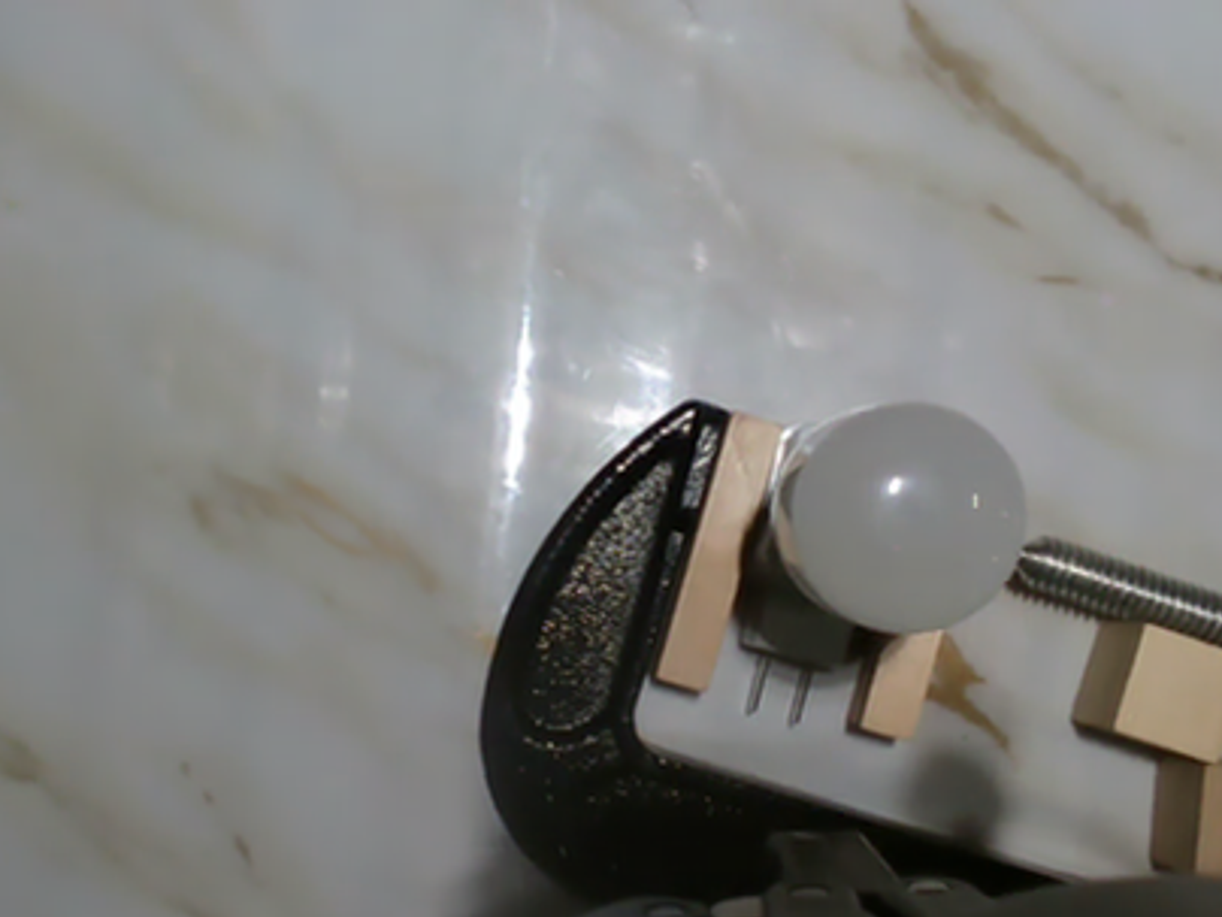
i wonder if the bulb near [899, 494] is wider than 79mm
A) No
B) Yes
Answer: A
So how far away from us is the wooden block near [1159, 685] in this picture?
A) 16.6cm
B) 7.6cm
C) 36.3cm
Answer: C
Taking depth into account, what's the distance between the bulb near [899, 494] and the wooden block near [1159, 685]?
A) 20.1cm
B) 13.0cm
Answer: B
